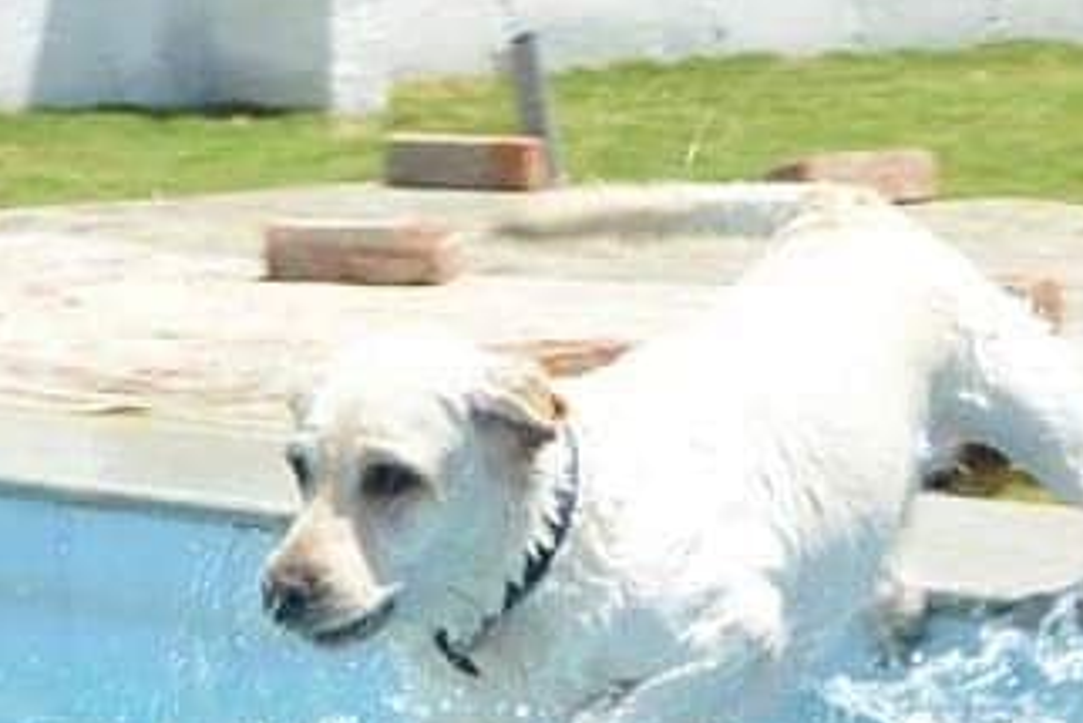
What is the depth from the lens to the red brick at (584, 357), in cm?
809.4
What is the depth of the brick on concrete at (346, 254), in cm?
972.7
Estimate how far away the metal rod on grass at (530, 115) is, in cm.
1181.2
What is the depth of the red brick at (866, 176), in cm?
1073.4
